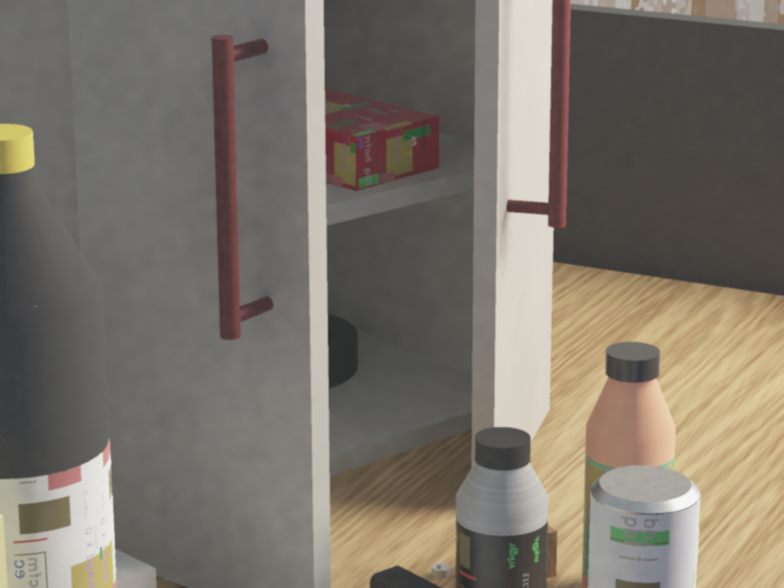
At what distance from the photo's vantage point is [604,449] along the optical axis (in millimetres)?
1276

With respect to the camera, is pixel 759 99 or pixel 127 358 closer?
pixel 127 358

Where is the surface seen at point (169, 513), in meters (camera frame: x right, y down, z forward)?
(-0.126, 0.124, 1.321)

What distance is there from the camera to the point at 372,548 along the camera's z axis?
1383mm

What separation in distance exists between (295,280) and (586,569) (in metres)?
0.247

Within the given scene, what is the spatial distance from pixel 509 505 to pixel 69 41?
0.351 metres

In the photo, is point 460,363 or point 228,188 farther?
point 460,363

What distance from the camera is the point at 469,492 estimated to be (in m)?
1.245

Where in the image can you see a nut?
(440, 570)

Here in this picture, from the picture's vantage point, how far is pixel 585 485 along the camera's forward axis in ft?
4.258

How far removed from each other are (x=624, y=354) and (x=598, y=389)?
1.170ft

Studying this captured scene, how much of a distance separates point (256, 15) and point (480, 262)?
26.4 cm

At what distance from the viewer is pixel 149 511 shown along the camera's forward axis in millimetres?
1332

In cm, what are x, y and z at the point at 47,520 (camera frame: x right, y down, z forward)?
(-16.3, 10.7, 110.4)

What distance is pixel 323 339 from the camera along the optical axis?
122.7cm

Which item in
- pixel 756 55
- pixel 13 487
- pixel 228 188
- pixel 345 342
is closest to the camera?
pixel 13 487

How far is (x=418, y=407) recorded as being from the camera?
1562mm

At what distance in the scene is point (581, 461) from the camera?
1.506m
